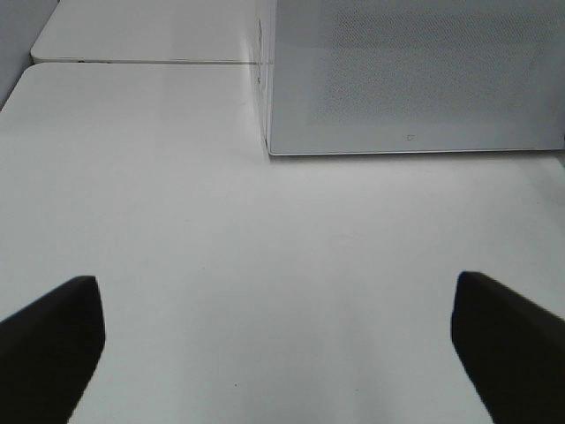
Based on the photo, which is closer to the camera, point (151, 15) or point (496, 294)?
point (496, 294)

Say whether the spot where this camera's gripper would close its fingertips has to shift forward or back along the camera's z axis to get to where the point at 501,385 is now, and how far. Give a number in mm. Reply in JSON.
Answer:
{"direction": "back", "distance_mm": 21}

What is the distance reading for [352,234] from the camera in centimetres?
47.2

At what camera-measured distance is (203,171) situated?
1.732 ft

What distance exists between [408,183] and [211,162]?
0.24m

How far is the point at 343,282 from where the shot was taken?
0.43 m

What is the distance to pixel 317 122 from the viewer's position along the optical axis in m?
0.50

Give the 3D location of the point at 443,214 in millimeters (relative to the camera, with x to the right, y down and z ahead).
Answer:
(185, 24, 497)

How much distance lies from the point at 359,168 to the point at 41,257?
14.40 inches

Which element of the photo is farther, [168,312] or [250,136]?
[250,136]

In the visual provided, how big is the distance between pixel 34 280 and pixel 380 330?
12.87 inches

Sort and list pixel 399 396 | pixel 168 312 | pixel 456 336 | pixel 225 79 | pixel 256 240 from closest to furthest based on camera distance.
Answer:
pixel 456 336, pixel 399 396, pixel 168 312, pixel 256 240, pixel 225 79

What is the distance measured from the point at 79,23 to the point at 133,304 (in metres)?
0.58

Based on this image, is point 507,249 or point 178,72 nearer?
point 507,249

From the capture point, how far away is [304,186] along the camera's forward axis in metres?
0.52

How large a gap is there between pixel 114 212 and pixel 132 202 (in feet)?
0.07

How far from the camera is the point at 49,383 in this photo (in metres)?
0.10

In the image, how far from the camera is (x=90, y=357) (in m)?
0.11

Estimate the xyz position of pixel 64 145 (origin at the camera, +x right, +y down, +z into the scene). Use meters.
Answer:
(-0.271, -0.059, 0.549)

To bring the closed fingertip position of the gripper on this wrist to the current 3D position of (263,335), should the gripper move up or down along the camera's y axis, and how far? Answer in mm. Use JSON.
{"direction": "down", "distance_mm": 95}

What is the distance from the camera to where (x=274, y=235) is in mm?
466

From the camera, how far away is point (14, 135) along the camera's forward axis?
0.56 m

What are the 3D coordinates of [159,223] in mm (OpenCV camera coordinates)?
(-131, 33, 471)

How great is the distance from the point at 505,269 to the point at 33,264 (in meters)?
0.47

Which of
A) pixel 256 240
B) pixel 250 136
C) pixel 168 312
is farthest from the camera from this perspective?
pixel 250 136

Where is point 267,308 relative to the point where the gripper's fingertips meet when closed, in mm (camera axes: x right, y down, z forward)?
(-13, 76, 286)

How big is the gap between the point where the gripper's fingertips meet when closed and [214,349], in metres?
0.28
